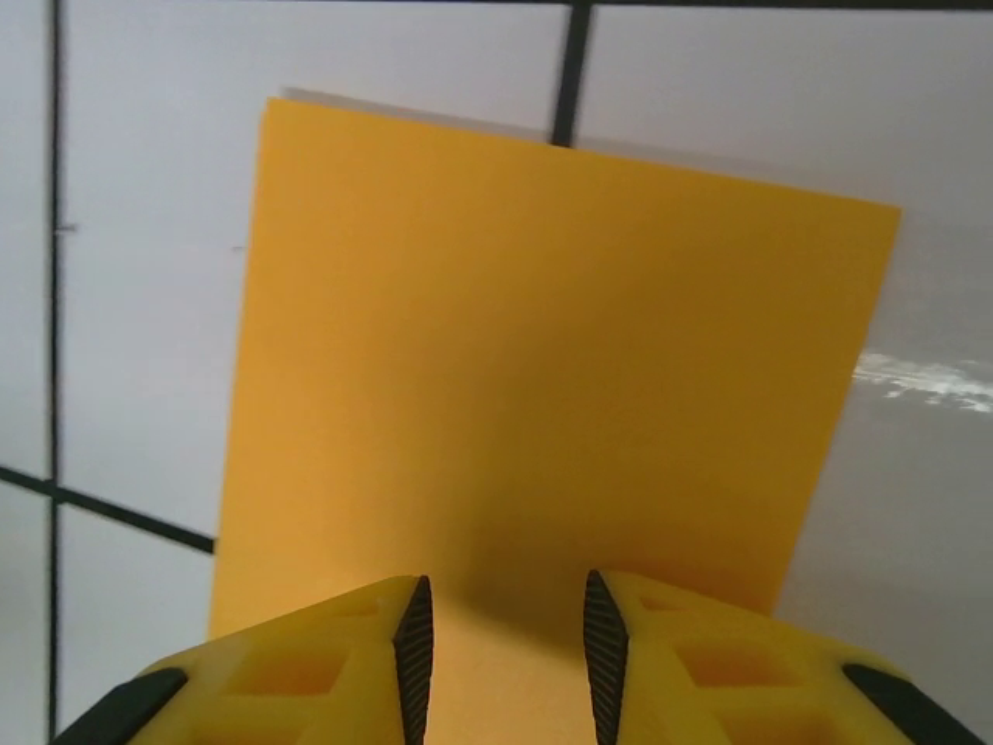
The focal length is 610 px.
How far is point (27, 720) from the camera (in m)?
0.146
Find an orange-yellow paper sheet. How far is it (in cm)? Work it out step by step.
Position in the image: (532, 363)
Opposite edges: (235, 399), (808, 500)
Apparent size = √((808 − 235)² + (500 − 399)²) = 582 px
Actual size ≈ 9.6 cm
Distance = focal length × actual size / apparent size = 610 × 9.6 / 582 = 10.1 cm
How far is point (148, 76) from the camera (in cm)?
10.9
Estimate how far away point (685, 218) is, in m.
0.083
